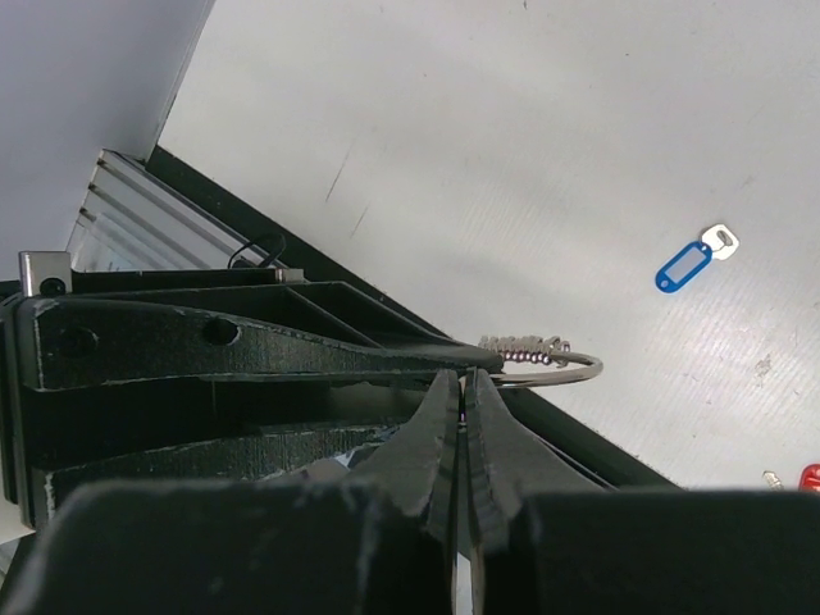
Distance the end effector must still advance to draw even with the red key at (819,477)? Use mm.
84mm
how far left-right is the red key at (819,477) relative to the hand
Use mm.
264mm right
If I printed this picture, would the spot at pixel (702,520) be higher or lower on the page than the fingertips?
lower
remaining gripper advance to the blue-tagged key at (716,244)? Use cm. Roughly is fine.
23cm
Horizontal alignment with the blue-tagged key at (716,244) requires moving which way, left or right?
right
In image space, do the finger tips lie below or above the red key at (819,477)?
above
